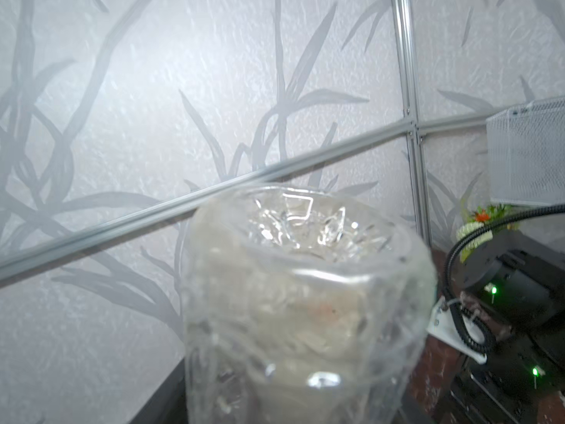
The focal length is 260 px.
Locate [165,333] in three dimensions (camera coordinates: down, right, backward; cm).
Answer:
(26.3, -27.0, -59.2)

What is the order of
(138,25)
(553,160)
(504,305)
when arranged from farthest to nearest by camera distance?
1. (553,160)
2. (138,25)
3. (504,305)

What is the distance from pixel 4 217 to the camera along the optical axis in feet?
1.467

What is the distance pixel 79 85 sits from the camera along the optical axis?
47.3cm

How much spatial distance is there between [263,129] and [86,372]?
0.624 m

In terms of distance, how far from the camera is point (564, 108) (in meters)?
0.513

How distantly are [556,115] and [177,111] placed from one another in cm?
76.7

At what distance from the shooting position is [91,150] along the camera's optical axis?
493 mm

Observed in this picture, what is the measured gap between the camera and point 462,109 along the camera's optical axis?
702 mm

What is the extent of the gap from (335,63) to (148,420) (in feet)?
2.557

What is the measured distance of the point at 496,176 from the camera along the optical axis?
0.597 m

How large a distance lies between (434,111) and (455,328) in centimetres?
66.9

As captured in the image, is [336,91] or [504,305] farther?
[336,91]

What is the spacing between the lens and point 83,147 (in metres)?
0.487

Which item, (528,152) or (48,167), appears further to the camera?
(528,152)

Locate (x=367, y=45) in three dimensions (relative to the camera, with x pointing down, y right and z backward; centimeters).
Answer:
(-43.1, 23.6, -73.3)

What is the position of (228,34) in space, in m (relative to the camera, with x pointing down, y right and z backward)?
(-0.358, -0.117, -0.573)

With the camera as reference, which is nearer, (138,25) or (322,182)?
(138,25)

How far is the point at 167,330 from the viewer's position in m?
0.593

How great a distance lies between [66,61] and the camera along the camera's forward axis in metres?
0.461

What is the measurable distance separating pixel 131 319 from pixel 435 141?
92.6 centimetres

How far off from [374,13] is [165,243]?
78.6 centimetres

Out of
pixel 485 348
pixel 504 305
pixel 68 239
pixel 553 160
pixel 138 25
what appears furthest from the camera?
pixel 553 160
